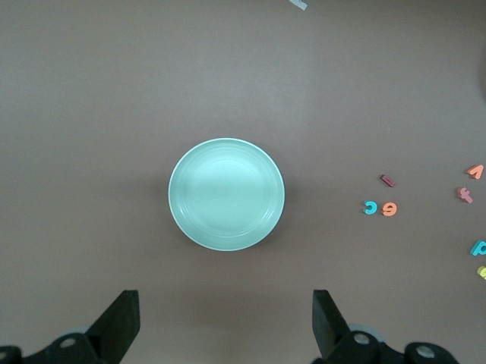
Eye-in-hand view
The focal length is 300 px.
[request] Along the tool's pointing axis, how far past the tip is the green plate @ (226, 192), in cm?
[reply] approximately 36.1cm
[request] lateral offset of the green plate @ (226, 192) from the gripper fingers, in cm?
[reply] left: 2.3cm
